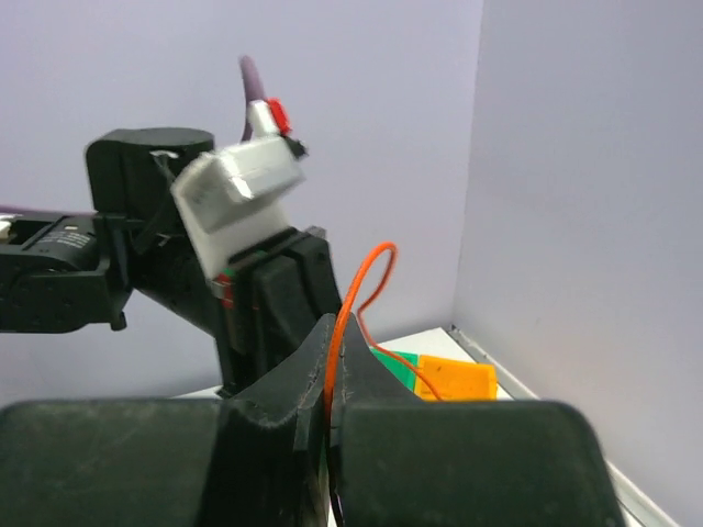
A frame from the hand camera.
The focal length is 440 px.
**So how far away from us is pixel x=197, y=182 in this picture, in inches? Number only.**
7.9

**Need the farther of pixel x=103, y=278 and pixel x=678, y=429 from the camera.**
pixel x=678, y=429

**I want to know how far pixel x=378, y=41 is from the camera. (in inches) Number only.**
24.8

**Give me the depth of pixel x=614, y=94. (in inches) Number only.**
20.4

**Let me know the depth of pixel x=649, y=484. (in inches) Number only.**
22.4

**Would you say pixel x=230, y=377 lies more than 6 inches from where the camera is?**
Yes

